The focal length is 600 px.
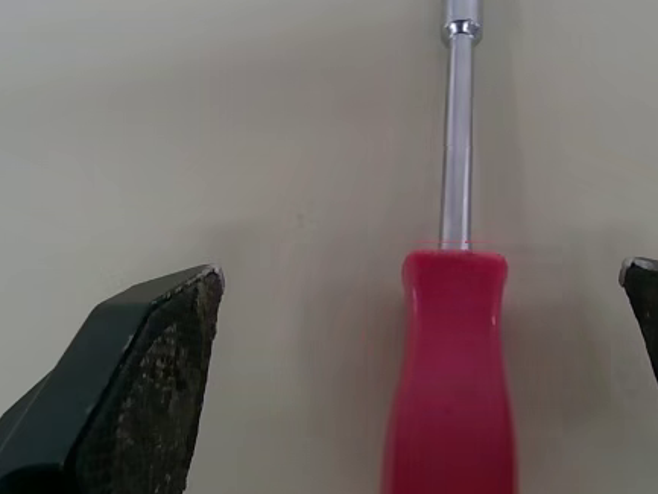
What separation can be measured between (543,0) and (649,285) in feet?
0.229

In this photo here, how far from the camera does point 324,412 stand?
0.109 m

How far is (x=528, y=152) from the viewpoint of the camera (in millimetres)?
117

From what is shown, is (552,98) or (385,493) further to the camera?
(552,98)

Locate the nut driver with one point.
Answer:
(449,432)

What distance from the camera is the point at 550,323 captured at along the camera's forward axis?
10.7 cm

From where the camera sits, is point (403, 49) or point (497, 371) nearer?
point (497, 371)

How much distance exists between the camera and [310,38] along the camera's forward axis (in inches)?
5.20

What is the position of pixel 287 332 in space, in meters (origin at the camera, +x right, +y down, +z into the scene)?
(-0.007, 0.016, 0.115)

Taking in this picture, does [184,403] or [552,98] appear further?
[552,98]

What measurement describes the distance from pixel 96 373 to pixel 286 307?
0.053m

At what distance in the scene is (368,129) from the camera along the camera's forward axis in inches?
4.90

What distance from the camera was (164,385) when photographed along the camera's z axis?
0.078 meters

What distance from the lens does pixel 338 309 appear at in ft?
0.379

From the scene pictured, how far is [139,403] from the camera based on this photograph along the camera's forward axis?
0.230 feet

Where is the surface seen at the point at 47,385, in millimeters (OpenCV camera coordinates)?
(-29, 14, 65)

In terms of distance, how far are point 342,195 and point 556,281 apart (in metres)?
0.045
